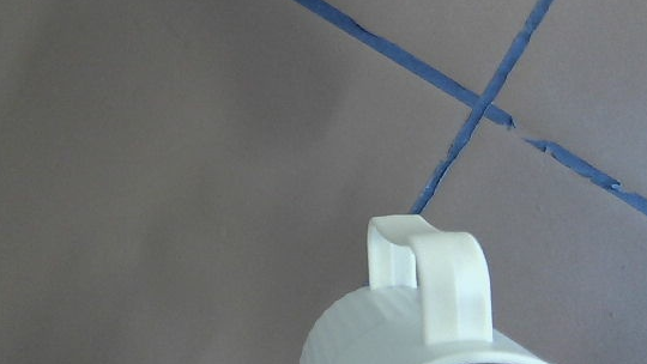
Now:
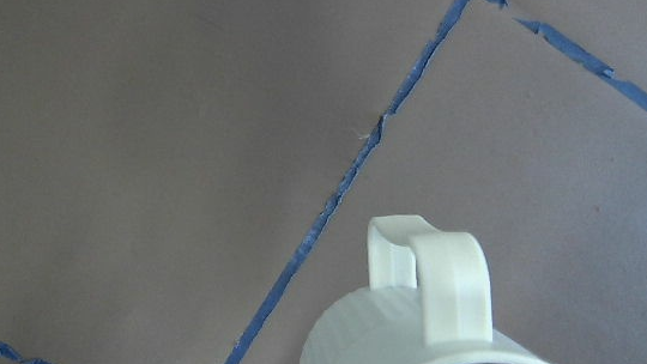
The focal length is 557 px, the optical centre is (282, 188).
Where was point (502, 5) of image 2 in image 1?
[510, 127]
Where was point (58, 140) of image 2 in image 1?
[86, 261]
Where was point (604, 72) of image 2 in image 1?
[611, 185]
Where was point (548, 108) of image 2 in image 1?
[558, 220]
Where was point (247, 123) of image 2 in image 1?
[267, 242]
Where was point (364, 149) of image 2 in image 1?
hidden
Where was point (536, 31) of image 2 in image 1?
[543, 150]
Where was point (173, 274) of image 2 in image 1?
out of view
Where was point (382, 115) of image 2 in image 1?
hidden
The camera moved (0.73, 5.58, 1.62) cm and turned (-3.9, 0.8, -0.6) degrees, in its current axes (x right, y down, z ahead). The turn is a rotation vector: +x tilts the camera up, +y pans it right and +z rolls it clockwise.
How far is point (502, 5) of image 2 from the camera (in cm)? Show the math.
Match in image 1: (510, 127)
Lens distortion: small
Without the rotation = (510, 127) rotated by (3.9, -0.8, 0.6) degrees = (504, 91)
Disparity in y = 91 - 5 = 86 px
Pixels from centre = 91 - 188 = -97 px
Depth = (focal length * move down - pixels from centre * move ahead) / disparity = (557 * 5.58 - (-97) * 1.62) / 86 = (3108.06 - (-157.14)) / 86 = 3265.2 / 86 = 38.0 cm
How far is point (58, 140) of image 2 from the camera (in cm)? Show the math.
Match in image 1: (86, 261)
Lens distortion: small
Without the rotation = (86, 261) rotated by (3.9, -0.8, 0.6) degrees = (78, 221)
Disparity in y = 221 - 140 = 81 px
Pixels from centre = 221 - 188 = 33 px
Depth = (focal length * move down - pixels from centre * move ahead) / disparity = (557 * 5.58 - 33 * 1.62) / 81 = (3108.06 - 53.46) / 81 = 3054.6 / 81 = 37.7 cm
